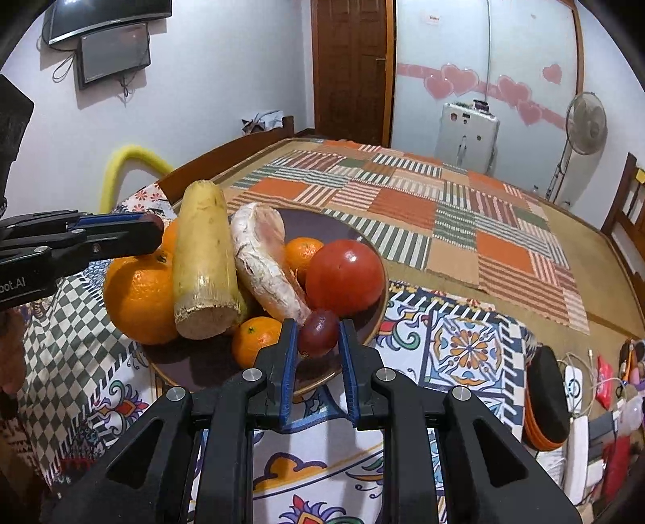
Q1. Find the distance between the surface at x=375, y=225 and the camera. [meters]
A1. About 0.59 meters.

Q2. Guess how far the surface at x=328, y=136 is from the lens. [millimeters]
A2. Somewhere near 2520 millimeters.

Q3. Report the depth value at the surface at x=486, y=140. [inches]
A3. Depth: 42 inches.

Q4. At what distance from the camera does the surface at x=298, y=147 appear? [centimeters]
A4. It's about 108 centimeters away.

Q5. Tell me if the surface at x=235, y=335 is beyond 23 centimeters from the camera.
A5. No.

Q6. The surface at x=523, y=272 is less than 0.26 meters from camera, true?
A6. No.

